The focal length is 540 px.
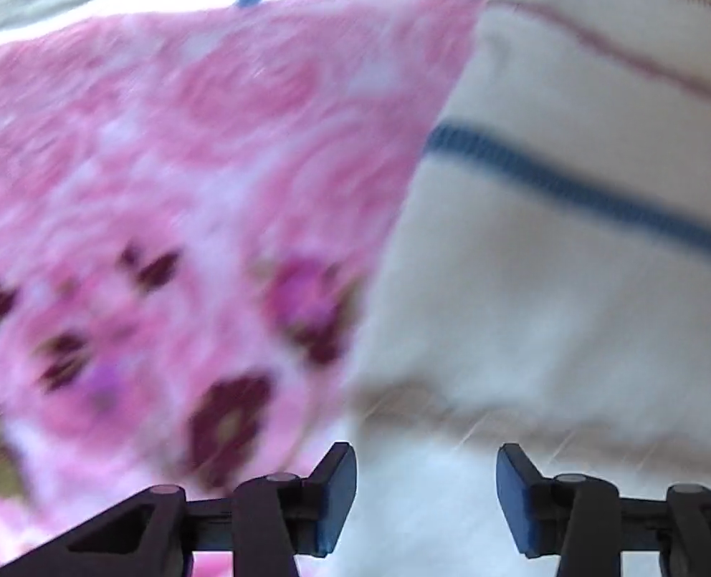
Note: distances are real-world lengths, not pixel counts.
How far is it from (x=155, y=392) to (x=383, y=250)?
0.11m

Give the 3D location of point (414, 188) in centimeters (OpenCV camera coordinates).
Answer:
(2.5, -4.4, 22.8)

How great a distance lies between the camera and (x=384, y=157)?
24.2 centimetres

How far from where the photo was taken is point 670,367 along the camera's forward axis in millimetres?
197

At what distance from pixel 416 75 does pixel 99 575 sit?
26.3 centimetres

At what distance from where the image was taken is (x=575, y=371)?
19.9 centimetres

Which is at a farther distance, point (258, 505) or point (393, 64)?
point (393, 64)

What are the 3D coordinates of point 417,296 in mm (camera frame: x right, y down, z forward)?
(25, 3, 212)

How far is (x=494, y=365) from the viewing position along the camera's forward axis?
0.662 feet

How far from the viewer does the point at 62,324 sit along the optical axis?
209 mm

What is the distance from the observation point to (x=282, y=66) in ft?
0.87

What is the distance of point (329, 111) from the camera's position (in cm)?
25.3

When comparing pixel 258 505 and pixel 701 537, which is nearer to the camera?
pixel 701 537

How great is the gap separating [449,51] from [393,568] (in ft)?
0.85

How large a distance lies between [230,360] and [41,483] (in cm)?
10.0

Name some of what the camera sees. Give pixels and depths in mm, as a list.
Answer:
- pink rose-patterned blanket (166, 154): 244 mm
- cream sweater (617, 313): 207 mm

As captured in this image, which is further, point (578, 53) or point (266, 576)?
point (578, 53)

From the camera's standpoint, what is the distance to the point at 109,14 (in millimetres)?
288
